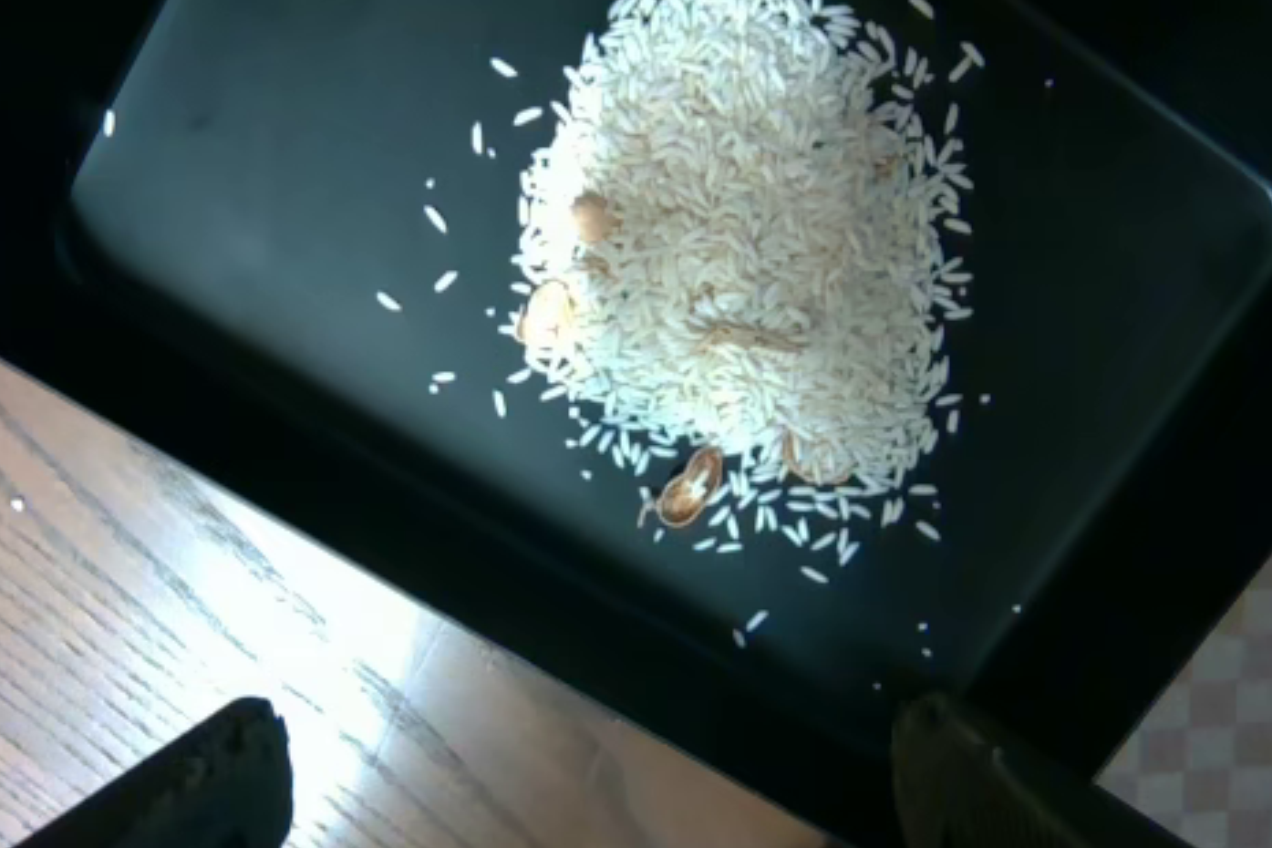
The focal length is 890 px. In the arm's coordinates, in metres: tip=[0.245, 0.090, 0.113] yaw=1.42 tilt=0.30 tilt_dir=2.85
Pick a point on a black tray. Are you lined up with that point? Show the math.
Black tray: pixel (1210, 247)
Where the gripper would land: (562, 488)
Offset right in the image ~ 0.152 m
Offset up in the image ~ 0.058 m
Image right, in the arm's axes = (cos(yaw), sin(yaw)) = (cos(1.42), sin(1.42)) = (0.150, 0.989)
Image up, in the arm's axes = (-sin(yaw), cos(yaw)) = (-0.989, 0.150)
Move = offset right * image right + offset up * image up = 0.152 * (0.150, 0.989) + 0.058 * (-0.989, 0.150) = (-0.035, 0.159) m
Target = tip + move = (0.245, 0.090) + (-0.035, 0.159) = (0.210, 0.249) m
Length of the move = sqrt((-0.035)**2 + 0.159**2) = 0.163 m
Lined up (within 0.02 m)? 0.163 >= 0.02, so no
